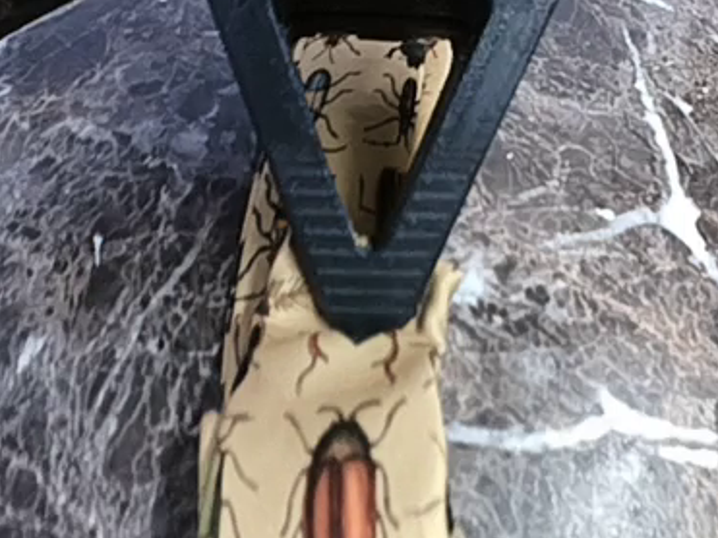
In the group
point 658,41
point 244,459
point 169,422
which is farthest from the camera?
point 658,41

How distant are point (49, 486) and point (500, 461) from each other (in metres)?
0.085

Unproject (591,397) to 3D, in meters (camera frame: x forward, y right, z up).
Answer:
(0.131, 0.048, -0.027)

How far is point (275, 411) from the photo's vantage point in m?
0.104

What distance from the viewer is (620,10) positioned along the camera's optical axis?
0.237 metres

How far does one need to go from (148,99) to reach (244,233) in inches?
2.45

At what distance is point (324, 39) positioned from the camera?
174 mm

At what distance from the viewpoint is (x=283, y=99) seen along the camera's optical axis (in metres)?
0.108

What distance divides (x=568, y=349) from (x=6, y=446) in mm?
117

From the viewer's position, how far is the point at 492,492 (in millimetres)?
117

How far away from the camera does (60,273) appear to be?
138 mm

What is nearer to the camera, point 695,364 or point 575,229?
point 695,364

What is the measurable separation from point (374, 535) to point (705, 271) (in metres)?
0.116

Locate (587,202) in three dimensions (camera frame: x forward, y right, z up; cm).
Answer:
(16.7, 6.0, 1.7)

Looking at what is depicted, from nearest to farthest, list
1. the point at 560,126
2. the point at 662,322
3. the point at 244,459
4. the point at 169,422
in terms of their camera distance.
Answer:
the point at 244,459 < the point at 169,422 < the point at 662,322 < the point at 560,126

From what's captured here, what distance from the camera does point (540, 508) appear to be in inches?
4.56

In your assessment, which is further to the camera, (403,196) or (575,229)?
(575,229)

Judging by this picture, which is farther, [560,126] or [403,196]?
[560,126]

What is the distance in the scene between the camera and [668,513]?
0.115m

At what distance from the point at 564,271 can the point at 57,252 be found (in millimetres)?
118

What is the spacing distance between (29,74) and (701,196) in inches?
8.01

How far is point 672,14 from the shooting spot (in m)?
0.242

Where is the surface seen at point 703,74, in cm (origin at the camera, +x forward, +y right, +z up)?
(21.6, 12.7, 7.2)
